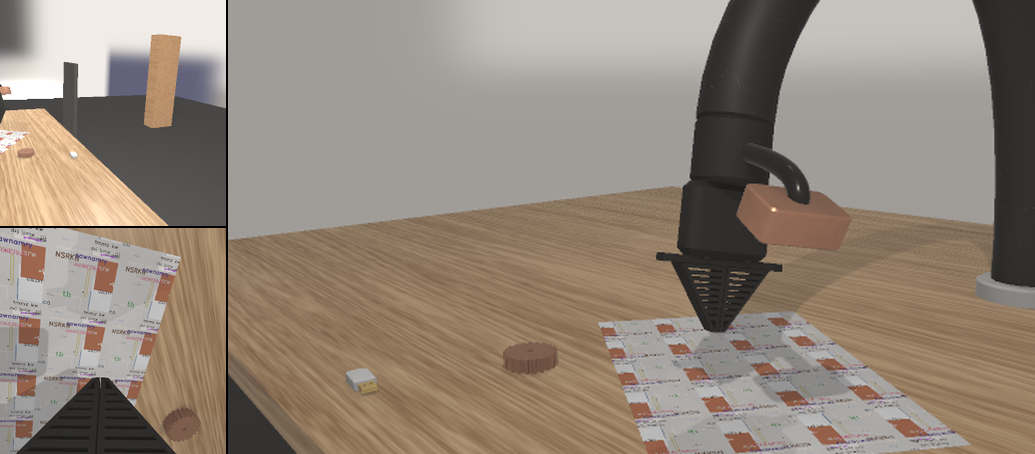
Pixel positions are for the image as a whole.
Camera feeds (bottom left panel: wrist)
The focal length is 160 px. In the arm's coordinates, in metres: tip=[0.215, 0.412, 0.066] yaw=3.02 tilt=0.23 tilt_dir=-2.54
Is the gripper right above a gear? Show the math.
Gear: pixel (181, 424)
Spot straight below the gripper: (93, 345)
Offset right in the image ≈ 0.106 m
Offset up in the image ≈ -0.114 m
Image right, in the arm's axes = (cos(yaw), sin(yaw)) = (cos(3.02), sin(3.02)) = (-0.993, 0.121)
Image up, in the arm's axes = (-sin(yaw), cos(yaw)) = (-0.121, -0.993)
Move = offset right · image right + offset up · image up = 0.106 · (-0.993, 0.121) + (-0.114) · (-0.121, -0.993) = (-0.091, 0.126) m
Target = tip + move = (0.215, 0.412) + (-0.091, 0.126) = (0.124, 0.538) m
Length of the move = √((-0.091)² + 0.126²) = 0.155 m
Lined up (within 0.02 m)? 0.155 ≥ 0.02, so no
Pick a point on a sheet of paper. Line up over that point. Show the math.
Sheet of paper: pixel (24, 327)
Spot straight below the gripper: (93, 345)
Offset right in the image ≈ -0.059 m
Offset up in the image ≈ 0.025 m
Image right, in the arm's axes = (cos(yaw), sin(yaw)) = (cos(3.02), sin(3.02)) = (-0.993, 0.121)
Image up, in the arm's axes = (-sin(yaw), cos(yaw)) = (-0.121, -0.993)
Move = offset right · image right + offset up · image up = -0.059 · (-0.993, 0.121) + 0.025 · (-0.121, -0.993) = (0.056, -0.032) m
Target = tip + move = (0.215, 0.412) + (0.056, -0.032) = (0.271, 0.380) m
Length of the move = √(0.056² + (-0.032)²) = 0.064 m
Already lined up (within 0.02 m)? 0.064 ≥ 0.02, so no
